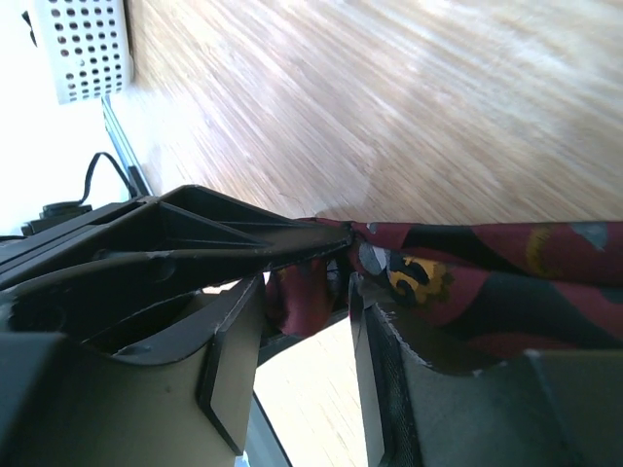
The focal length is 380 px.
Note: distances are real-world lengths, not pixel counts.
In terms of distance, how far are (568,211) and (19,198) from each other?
896mm

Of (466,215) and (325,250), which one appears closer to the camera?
(466,215)

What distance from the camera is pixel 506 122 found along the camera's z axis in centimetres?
10.1

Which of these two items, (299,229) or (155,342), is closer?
(155,342)

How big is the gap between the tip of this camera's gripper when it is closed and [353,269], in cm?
2.1

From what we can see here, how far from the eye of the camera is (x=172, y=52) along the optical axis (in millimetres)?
311

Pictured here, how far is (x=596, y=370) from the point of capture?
0.032 meters

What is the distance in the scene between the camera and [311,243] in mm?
150

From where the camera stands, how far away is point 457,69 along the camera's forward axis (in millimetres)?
109

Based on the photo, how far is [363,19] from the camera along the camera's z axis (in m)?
0.133

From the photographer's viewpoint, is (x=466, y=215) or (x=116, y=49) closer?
(x=466, y=215)

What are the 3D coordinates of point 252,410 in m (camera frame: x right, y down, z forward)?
(-0.057, 0.168, 0.360)

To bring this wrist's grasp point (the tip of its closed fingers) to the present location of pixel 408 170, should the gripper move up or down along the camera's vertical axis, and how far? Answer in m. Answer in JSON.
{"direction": "up", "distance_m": 0.040}

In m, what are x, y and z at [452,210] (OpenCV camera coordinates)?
(0.045, -0.007, 0.122)

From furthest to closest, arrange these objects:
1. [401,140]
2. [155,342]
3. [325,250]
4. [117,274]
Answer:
[325,250] → [401,140] → [117,274] → [155,342]

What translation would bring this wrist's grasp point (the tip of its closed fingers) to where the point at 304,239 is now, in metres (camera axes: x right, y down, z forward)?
(-0.001, -0.015, 0.004)

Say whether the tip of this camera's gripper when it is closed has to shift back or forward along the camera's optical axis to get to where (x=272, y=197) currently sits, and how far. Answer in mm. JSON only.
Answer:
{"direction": "forward", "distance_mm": 76}

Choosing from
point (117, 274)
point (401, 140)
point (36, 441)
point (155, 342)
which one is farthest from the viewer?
point (401, 140)

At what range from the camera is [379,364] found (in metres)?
0.094

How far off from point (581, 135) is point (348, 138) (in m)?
0.085

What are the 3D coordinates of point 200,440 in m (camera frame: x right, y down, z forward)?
(-0.021, 0.039, 0.071)

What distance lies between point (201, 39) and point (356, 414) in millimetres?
254

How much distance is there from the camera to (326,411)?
0.231 meters

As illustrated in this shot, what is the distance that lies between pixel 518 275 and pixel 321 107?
0.106 meters

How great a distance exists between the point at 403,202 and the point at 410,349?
2.92 inches

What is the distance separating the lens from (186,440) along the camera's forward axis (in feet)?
0.216

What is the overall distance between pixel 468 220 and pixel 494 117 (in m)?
0.031
